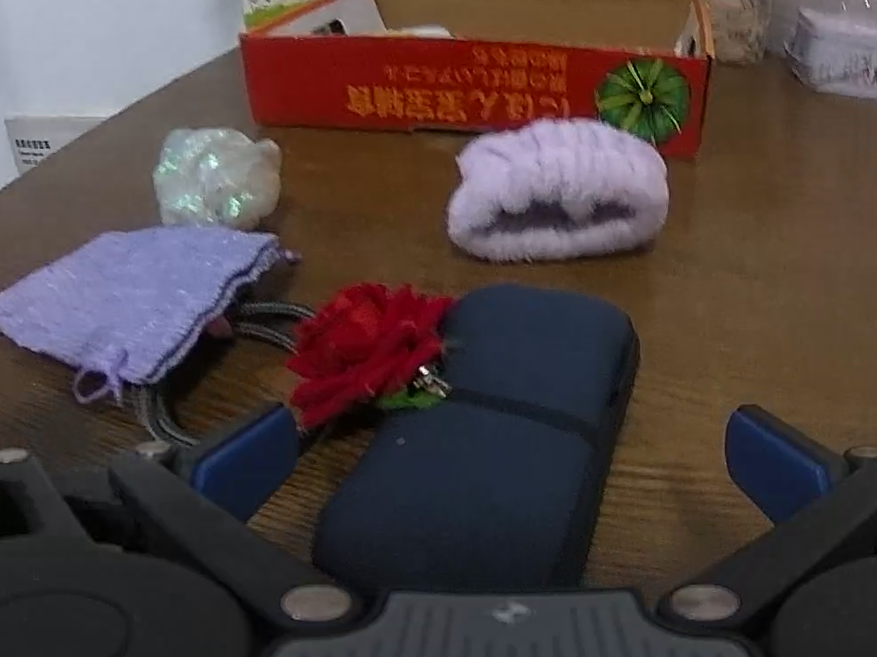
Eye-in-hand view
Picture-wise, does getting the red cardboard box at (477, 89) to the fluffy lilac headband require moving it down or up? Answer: Down.
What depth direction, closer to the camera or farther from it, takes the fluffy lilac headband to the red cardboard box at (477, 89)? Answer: Farther.
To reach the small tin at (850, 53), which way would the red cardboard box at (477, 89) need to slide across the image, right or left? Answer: Right.
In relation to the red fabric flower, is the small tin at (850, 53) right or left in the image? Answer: Right.
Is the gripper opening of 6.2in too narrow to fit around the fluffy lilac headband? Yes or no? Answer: No.
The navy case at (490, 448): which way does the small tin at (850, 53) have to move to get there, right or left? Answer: Left.
